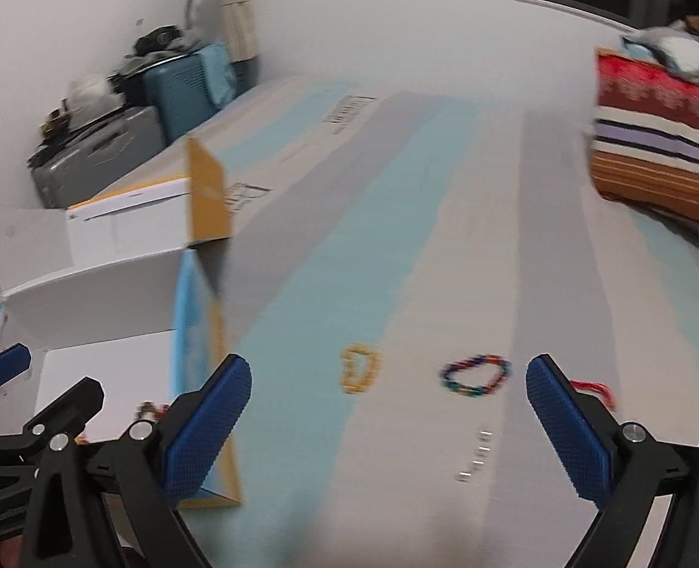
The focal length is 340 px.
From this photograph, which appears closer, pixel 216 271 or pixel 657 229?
pixel 216 271

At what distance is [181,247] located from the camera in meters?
0.323

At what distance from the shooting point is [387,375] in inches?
13.74

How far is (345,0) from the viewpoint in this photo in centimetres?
90.1

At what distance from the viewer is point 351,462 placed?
11.24 inches

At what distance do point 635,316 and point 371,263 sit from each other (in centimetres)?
40.7

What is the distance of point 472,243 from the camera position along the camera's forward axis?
50.9 cm

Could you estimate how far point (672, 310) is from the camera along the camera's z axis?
36.3 centimetres

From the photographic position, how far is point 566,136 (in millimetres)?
787

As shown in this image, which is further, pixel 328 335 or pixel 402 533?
pixel 328 335

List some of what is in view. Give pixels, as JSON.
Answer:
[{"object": "red bracelet", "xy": [597, 390]}, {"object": "yellow bracelet", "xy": [358, 368]}, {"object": "multicoloured bracelet", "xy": [475, 374]}]

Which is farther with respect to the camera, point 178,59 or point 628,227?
point 178,59

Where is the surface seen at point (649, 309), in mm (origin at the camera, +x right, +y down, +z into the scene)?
(454, 48, 373)

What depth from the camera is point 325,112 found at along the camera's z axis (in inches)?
37.43

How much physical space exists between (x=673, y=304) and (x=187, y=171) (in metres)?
0.717

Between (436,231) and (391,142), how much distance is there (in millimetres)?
376

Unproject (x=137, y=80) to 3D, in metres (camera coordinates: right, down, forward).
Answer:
(-0.750, -0.660, 0.842)

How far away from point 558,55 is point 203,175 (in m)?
1.095
